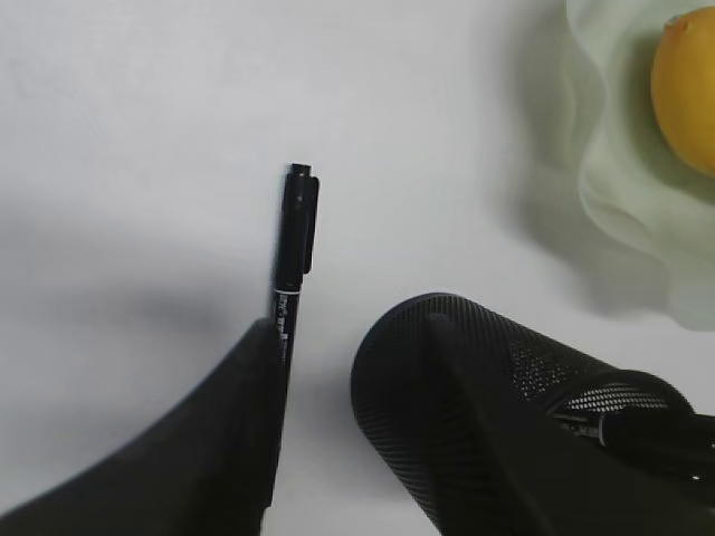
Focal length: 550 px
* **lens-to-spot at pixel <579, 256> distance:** 26.4 cm
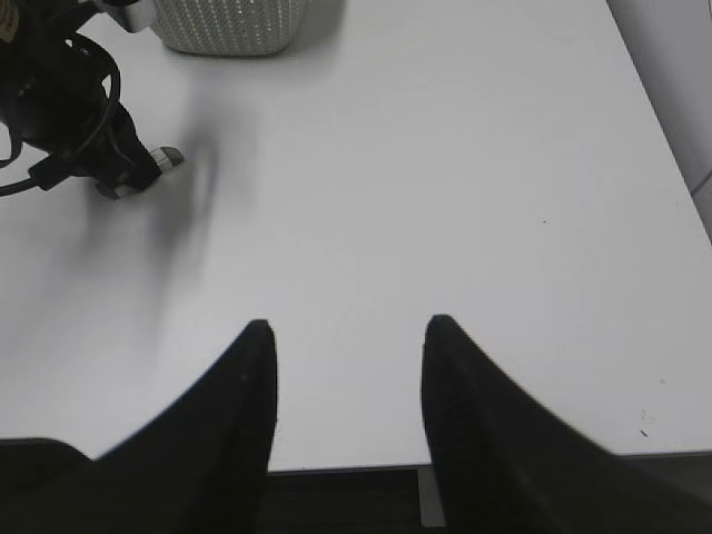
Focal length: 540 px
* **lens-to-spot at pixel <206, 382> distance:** 9.0 cm
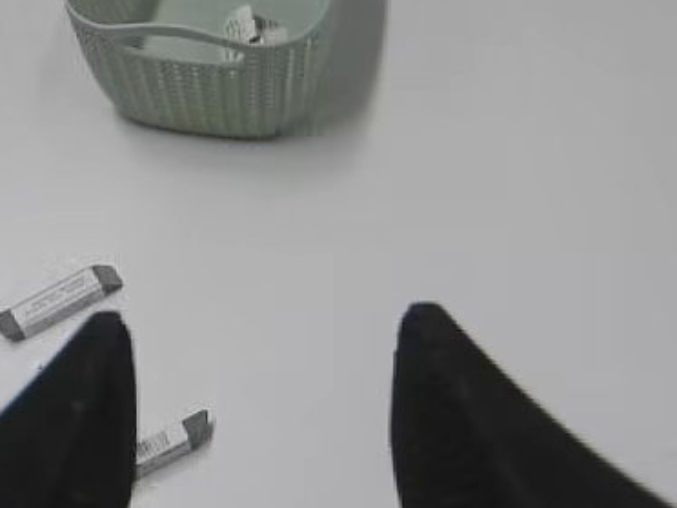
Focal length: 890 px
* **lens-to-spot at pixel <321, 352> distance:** 45.0 cm
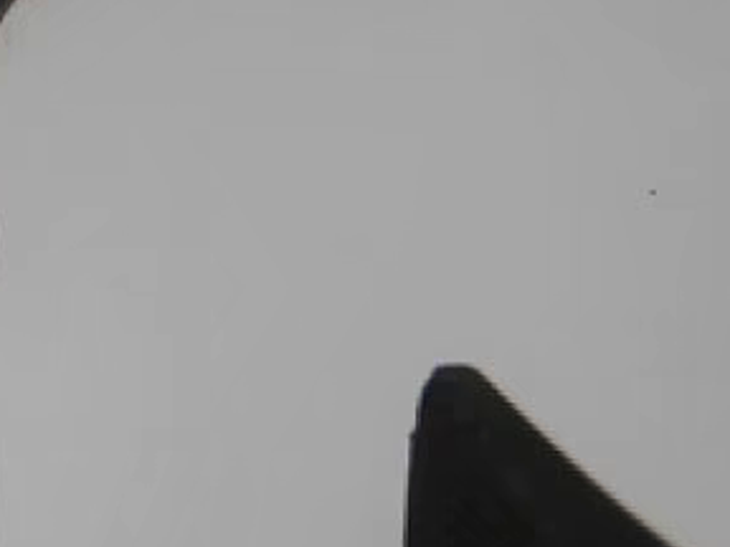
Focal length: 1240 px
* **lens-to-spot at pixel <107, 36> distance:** 42.6 cm
